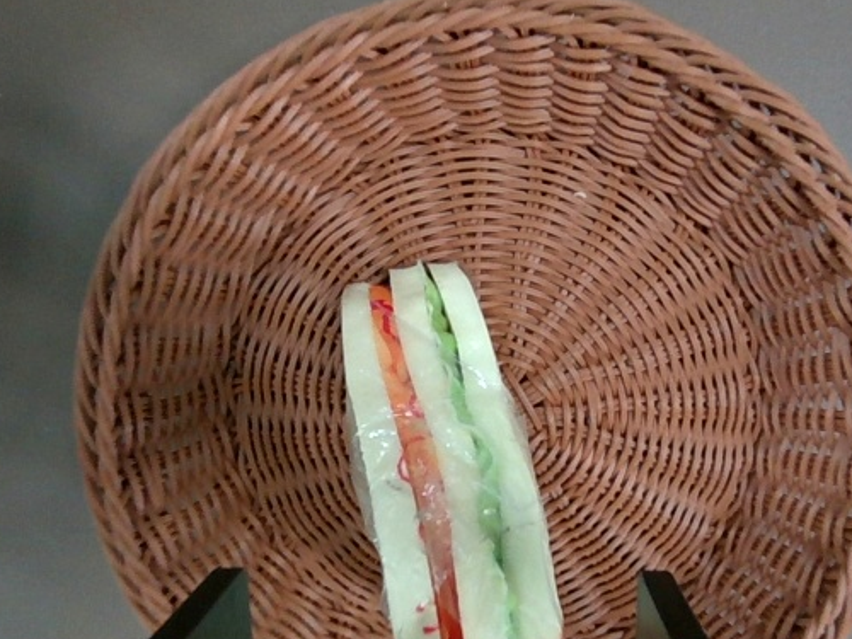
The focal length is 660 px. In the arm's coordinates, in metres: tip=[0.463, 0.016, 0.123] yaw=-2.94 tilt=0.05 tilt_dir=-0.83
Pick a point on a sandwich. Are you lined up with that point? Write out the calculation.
Sandwich: at (442, 464)
Going straight down, the gripper lands at: (453, 556)
Offset right in the image ≈ -0.005 m
Offset up in the image ≈ 0.020 m
Image right, in the arm's axes = (cos(yaw), sin(yaw)) = (cos(-2.94), sin(-2.94)) = (-0.980, -0.200)
Image up, in the arm's axes = (-sin(yaw), cos(yaw)) = (0.200, -0.980)
Move = offset right * image right + offset up * image up = -0.005 * (-0.980, -0.200) + 0.020 * (0.200, -0.980) = (0.009, -0.019) m
New position = tip + move = (0.463, 0.016) + (0.009, -0.019) = (0.472, -0.003) m
Distance to move = sqrt(0.009^2 + (-0.019)^2) = 0.021 m
Lined up (within 0.02 m)? 0.021 >= 0.02, so no
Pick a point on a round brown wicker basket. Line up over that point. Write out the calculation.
Round brown wicker basket: at (680, 293)
Going straight down, the gripper lands at: (453, 556)
Offset right in the image ≈ 0.083 m
Offset up in the image ≈ 0.070 m
Image right, in the arm's axes = (cos(yaw), sin(yaw)) = (cos(-2.94), sin(-2.94)) = (-0.980, -0.200)
Image up, in the arm's axes = (-sin(yaw), cos(yaw)) = (0.200, -0.980)
Move = offset right * image right + offset up * image up = 0.083 * (-0.980, -0.200) + 0.070 * (0.200, -0.980) = (-0.067, -0.085) m
New position = tip + move = (0.463, 0.016) + (-0.067, -0.085) = (0.396, -0.069) m
Distance to move = sqrt((-0.067)^2 + (-0.085)^2) = 0.108 m
Lined up before moving (within 0.02 m)? 0.108 >= 0.02, so no
